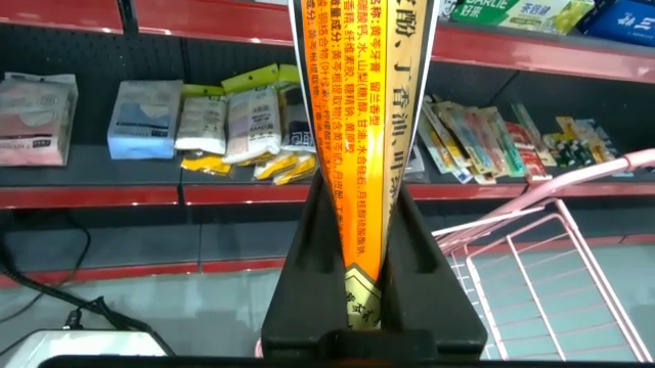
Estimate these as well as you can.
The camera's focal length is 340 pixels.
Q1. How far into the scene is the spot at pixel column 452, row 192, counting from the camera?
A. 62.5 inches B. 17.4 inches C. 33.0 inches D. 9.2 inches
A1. C

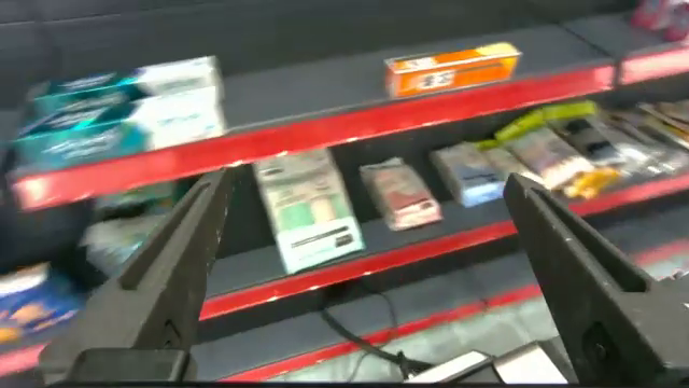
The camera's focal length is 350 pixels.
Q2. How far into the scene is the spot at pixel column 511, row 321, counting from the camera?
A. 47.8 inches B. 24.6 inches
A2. A

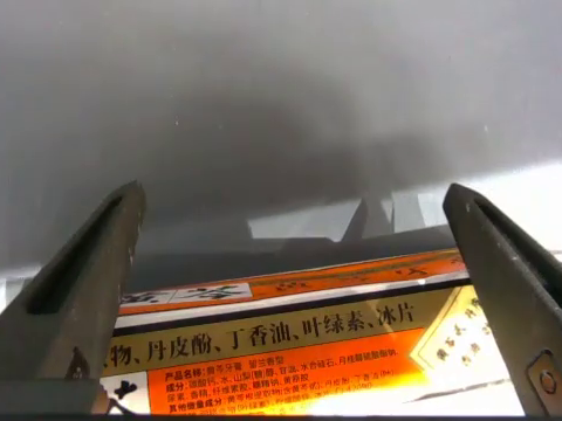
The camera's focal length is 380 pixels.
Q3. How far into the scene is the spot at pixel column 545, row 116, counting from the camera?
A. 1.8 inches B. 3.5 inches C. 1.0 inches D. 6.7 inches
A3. D

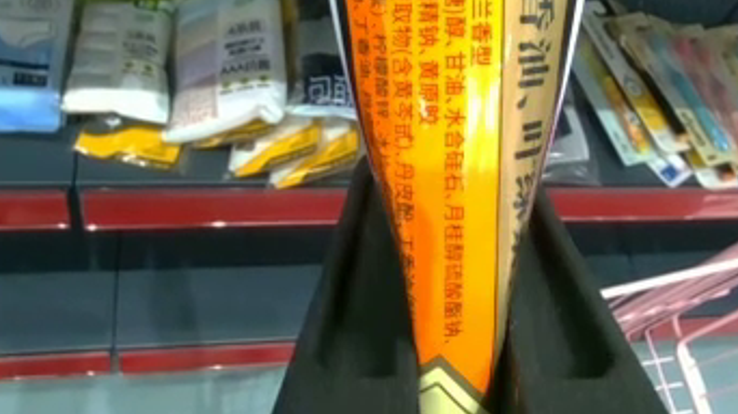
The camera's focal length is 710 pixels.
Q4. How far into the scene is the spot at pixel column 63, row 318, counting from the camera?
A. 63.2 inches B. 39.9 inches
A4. B

